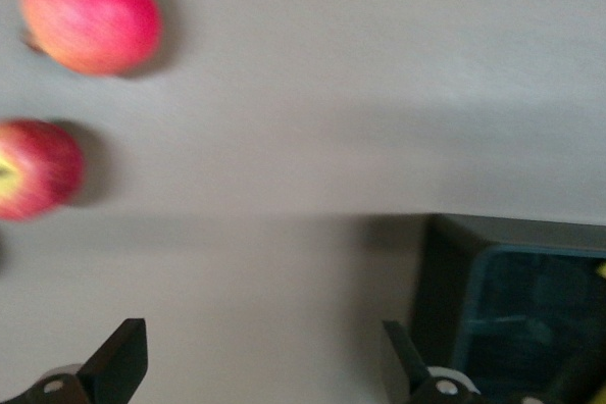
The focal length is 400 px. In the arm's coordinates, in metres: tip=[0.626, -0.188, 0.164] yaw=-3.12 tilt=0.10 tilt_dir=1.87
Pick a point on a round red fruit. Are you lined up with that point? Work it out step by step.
Round red fruit: pixel (92, 12)
Where the gripper would land: (269, 229)
Gap right in the picture: about -0.098 m
Gap up in the picture: about 0.155 m
Picture right, in the arm's axes = (cos(yaw), sin(yaw)) = (cos(-3.12), sin(-3.12)) = (-1.000, -0.022)
Picture up, in the arm's axes = (-sin(yaw), cos(yaw)) = (0.022, -1.000)
Move = gap right * picture right + gap up * picture up = -0.098 * (-1.000, -0.022) + 0.155 * (0.022, -1.000) = (0.101, -0.153) m
Goal = tip + move = (0.626, -0.188) + (0.101, -0.153) = (0.727, -0.341) m
Distance to move = sqrt(0.101^2 + (-0.153)^2) = 0.183 m
Lined up (within 0.02 m)? 0.183 >= 0.02, so no
